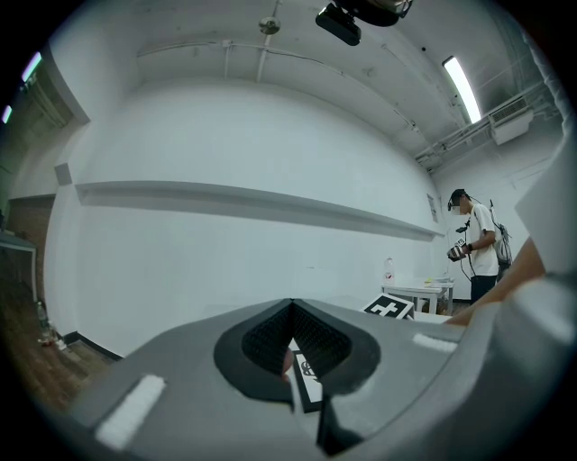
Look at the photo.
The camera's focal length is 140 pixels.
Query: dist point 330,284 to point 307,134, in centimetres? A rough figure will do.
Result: 133 cm
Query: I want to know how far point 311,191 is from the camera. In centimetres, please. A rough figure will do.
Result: 95 cm
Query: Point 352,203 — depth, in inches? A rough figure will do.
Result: 42 in
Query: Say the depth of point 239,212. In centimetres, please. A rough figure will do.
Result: 91 cm
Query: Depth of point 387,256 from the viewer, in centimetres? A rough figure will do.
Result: 132 cm
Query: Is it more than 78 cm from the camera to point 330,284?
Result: yes
